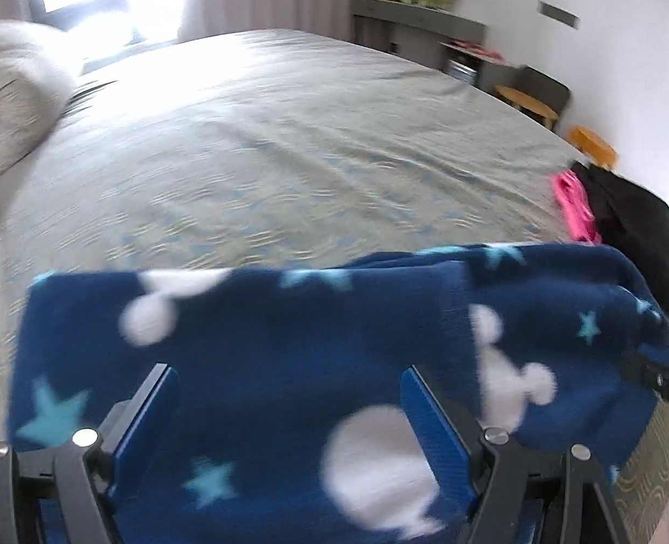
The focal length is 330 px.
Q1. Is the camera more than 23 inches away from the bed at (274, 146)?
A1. No.

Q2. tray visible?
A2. No.

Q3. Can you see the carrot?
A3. No.

